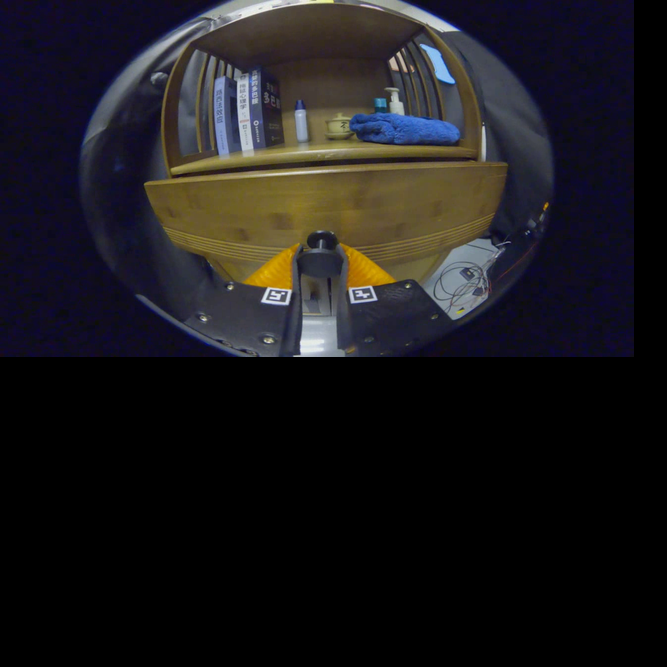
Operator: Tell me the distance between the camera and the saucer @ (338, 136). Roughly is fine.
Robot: 412 millimeters
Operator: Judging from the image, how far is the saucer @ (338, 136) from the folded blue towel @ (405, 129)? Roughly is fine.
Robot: 235 millimeters
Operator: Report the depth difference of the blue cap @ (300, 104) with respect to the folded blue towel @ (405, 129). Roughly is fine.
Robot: 205 millimeters
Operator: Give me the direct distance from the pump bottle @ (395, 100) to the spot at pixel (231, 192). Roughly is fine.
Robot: 501 millimeters
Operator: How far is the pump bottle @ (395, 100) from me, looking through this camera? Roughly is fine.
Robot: 392 millimeters
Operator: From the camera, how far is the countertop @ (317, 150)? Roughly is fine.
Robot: 182 millimeters
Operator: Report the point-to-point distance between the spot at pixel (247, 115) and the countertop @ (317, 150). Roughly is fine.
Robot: 289 millimeters
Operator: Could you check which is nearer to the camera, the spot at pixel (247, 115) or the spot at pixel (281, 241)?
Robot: the spot at pixel (281, 241)
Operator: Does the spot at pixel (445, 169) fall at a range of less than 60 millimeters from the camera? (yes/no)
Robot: no
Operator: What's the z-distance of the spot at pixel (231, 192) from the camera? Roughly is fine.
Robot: 140 millimeters
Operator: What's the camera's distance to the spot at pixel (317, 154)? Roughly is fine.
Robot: 180 millimeters
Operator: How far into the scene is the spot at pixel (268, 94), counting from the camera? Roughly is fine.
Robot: 366 millimeters
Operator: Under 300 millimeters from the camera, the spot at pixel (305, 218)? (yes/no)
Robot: yes
